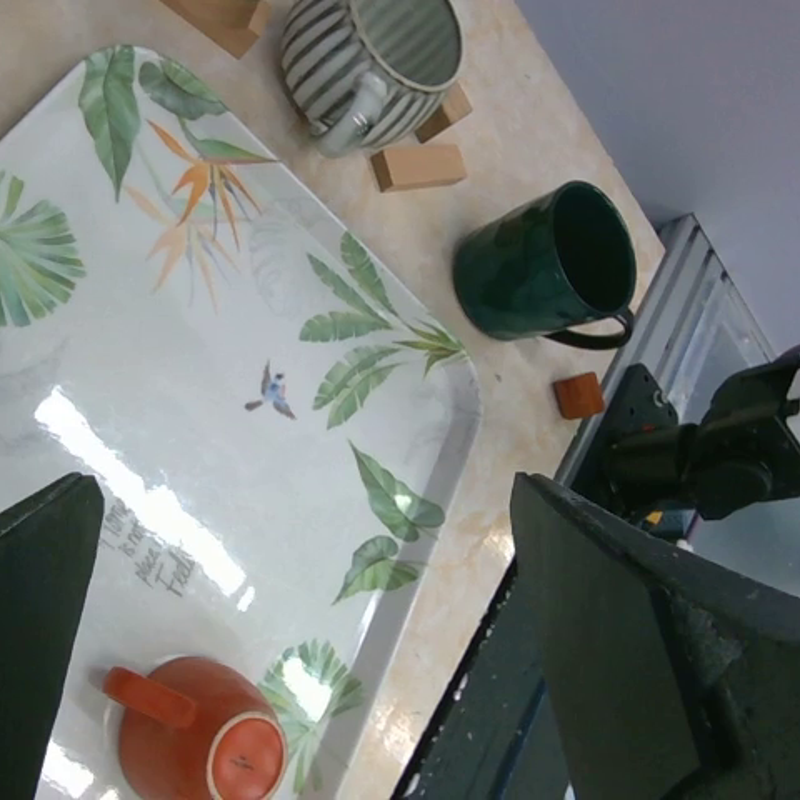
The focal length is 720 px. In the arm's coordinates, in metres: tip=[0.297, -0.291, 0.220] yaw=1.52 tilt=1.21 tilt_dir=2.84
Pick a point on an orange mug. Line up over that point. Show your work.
Orange mug: at (200, 732)
Going straight down, the gripper lands at: (54, 546)
Error right in the picture ≈ 0.051 m
Error up in the picture ≈ -0.072 m
Picture right, in the arm's axes = (cos(yaw), sin(yaw)) = (cos(1.52), sin(1.52)) = (0.051, 0.999)
Picture up, in the arm's axes = (-sin(yaw), cos(yaw)) = (-0.999, 0.051)
Move = error right * picture right + error up * picture up = 0.051 * (0.051, 0.999) + (-0.072) * (-0.999, 0.051) = (0.075, 0.047) m
Target = tip + move = (0.297, -0.291) + (0.075, 0.047) = (0.372, -0.244) m
Length of the move = sqrt(0.075^2 + 0.047^2) = 0.089 m
Lined up to begin with (within 0.02 m)? 0.089 >= 0.02, so no
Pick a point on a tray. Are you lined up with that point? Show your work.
Tray: at (132, 324)
Going straight down, the gripper lands at: (54, 546)
Error right in the picture ≈ 0.028 m
Error up in the picture ≈ 0.107 m
Picture right, in the arm's axes = (cos(yaw), sin(yaw)) = (cos(1.52), sin(1.52)) = (0.051, 0.999)
Picture up, in the arm's axes = (-sin(yaw), cos(yaw)) = (-0.999, 0.051)
Move = error right * picture right + error up * picture up = 0.028 * (0.051, 0.999) + 0.107 * (-0.999, 0.051) = (-0.105, 0.033) m
Target = tip + move = (0.297, -0.291) + (-0.105, 0.033) = (0.192, -0.258) m
Length of the move = sqrt((-0.105)^2 + 0.033^2) = 0.110 m
Lined up (within 0.02 m)? 0.110 >= 0.02, so no
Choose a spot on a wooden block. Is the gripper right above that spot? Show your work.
Wooden block: at (422, 165)
Going straight down, the gripper lands at: (54, 546)
Error right in the picture ≈ 0.215 m
Error up in the picture ≈ 0.257 m
Picture right, in the arm's axes = (cos(yaw), sin(yaw)) = (cos(1.52), sin(1.52)) = (0.051, 0.999)
Picture up, in the arm's axes = (-sin(yaw), cos(yaw)) = (-0.999, 0.051)
Move = error right * picture right + error up * picture up = 0.215 * (0.051, 0.999) + 0.257 * (-0.999, 0.051) = (-0.246, 0.228) m
Target = tip + move = (0.297, -0.291) + (-0.246, 0.228) = (0.051, -0.063) m
Length of the move = sqrt((-0.246)^2 + 0.228^2) = 0.335 m
Lined up (within 0.02 m)? 0.335 >= 0.02, so no
